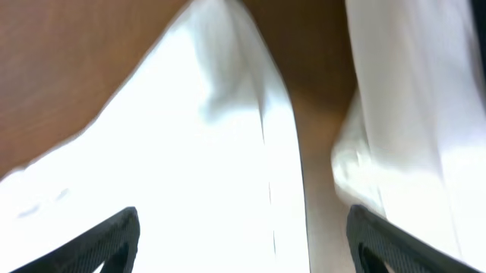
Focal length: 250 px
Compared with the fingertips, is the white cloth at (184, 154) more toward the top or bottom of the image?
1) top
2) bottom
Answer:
1) top
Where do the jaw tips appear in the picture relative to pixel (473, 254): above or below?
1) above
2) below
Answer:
1) above
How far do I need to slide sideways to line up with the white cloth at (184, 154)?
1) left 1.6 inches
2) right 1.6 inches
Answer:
1) left 1.6 inches
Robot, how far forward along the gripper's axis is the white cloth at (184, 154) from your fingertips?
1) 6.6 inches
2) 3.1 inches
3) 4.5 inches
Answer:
2) 3.1 inches
